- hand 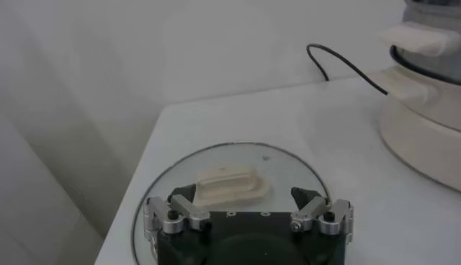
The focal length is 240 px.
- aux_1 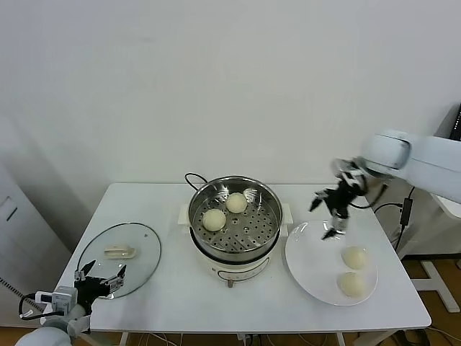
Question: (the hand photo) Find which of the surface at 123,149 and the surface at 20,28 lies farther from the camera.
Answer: The surface at 123,149.

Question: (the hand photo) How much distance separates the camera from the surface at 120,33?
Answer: 0.546 m.

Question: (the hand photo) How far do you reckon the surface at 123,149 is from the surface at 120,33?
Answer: 0.342 m.

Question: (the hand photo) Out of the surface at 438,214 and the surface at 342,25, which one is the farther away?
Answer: The surface at 342,25.

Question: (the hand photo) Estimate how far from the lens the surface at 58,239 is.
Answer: 0.593 m.

